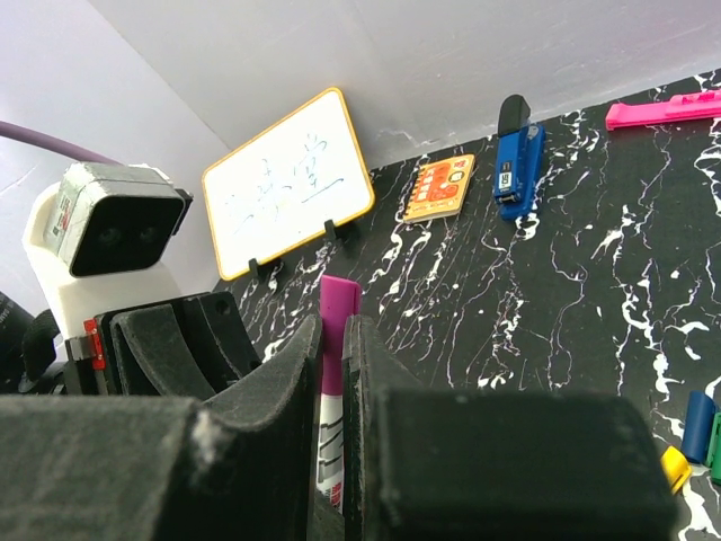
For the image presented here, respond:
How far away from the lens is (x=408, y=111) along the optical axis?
2.130ft

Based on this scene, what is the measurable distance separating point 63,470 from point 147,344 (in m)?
0.15

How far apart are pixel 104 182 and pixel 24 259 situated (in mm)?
590

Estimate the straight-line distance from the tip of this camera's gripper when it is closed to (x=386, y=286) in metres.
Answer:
0.37

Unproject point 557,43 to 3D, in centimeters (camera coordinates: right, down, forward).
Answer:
(22.2, -26.2, 49.7)

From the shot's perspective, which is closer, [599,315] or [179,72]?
[599,315]

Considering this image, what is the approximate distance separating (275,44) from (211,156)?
0.28 metres

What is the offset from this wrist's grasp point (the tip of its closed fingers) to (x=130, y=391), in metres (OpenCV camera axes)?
(-0.079, 0.027, 0.017)

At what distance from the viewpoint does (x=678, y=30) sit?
17.43 inches

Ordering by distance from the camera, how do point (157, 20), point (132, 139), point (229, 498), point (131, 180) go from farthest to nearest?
1. point (132, 139)
2. point (157, 20)
3. point (131, 180)
4. point (229, 498)

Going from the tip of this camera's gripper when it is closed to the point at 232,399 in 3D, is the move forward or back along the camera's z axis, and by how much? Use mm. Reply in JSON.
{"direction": "back", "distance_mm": 73}

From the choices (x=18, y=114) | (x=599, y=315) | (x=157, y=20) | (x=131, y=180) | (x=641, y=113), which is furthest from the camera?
(x=157, y=20)

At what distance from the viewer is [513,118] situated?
1.605 feet

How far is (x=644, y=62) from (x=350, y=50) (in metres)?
0.36

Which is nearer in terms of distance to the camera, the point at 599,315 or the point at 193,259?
the point at 599,315

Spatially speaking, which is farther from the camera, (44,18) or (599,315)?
(44,18)

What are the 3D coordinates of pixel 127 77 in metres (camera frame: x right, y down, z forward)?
(-0.394, -0.333, 0.740)

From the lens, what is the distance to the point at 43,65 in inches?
25.64

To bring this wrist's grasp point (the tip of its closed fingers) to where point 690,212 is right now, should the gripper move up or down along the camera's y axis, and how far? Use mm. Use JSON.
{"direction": "up", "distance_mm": 67}

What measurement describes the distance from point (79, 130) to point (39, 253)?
0.63m

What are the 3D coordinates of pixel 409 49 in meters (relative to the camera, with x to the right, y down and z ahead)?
(0.063, -0.294, 0.574)

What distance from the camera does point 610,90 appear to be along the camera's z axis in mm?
502

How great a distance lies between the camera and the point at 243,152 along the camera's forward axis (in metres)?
0.74

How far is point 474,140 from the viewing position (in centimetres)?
61.1

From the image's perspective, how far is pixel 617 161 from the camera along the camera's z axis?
1.428ft

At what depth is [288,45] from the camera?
64.3 cm

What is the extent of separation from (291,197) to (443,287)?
1.028ft
